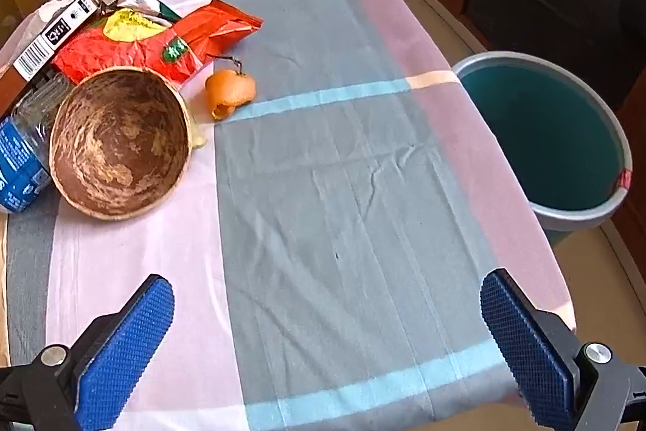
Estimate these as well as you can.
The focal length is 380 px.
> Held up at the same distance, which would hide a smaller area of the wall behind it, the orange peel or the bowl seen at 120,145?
the orange peel
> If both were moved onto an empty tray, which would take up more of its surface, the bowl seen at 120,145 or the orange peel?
the bowl
